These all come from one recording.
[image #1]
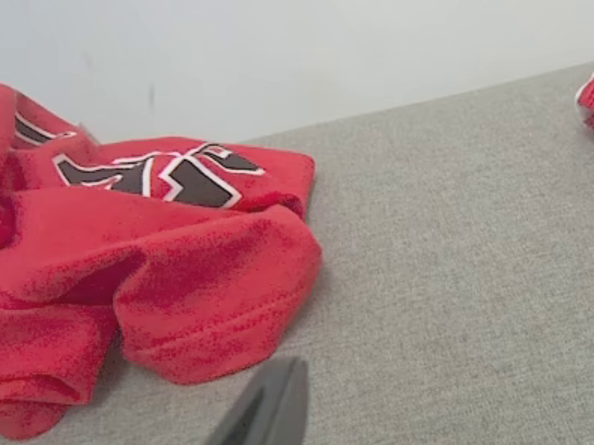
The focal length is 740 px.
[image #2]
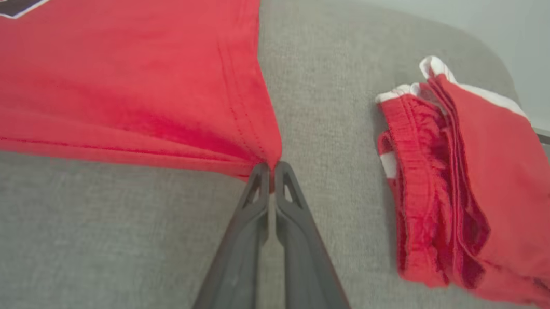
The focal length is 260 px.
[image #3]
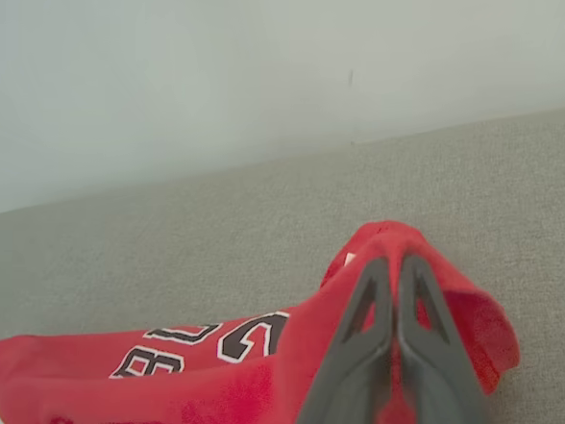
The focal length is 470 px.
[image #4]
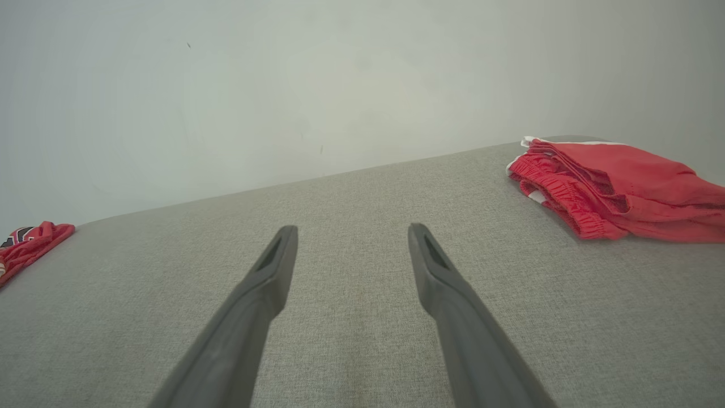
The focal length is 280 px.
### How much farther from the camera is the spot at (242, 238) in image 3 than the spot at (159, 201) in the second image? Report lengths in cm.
24.4cm

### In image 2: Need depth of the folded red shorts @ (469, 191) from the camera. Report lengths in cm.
around 13.3cm

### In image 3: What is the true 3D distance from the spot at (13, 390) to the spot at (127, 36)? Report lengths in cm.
around 44.0cm

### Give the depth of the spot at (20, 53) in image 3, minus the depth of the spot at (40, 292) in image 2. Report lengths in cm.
53.9cm

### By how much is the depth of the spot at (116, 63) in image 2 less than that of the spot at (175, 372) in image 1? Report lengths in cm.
9.9cm

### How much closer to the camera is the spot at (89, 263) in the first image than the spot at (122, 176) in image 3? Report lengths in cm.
49.8cm

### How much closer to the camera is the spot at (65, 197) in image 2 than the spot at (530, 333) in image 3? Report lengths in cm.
9.0cm

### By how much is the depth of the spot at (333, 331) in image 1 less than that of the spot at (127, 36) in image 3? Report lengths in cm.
33.4cm

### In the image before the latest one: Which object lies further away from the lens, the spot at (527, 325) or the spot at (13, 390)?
the spot at (13, 390)

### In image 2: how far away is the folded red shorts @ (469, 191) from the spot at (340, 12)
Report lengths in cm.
around 20.5cm

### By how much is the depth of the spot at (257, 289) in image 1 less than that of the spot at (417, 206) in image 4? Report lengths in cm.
4.8cm

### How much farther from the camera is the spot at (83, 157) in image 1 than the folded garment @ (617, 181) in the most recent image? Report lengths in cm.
14.8cm

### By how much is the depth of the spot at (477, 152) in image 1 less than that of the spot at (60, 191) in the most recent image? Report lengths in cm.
30.4cm

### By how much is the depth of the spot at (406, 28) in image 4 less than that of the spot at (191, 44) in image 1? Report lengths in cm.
15.7cm

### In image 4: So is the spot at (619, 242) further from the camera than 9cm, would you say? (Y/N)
Y

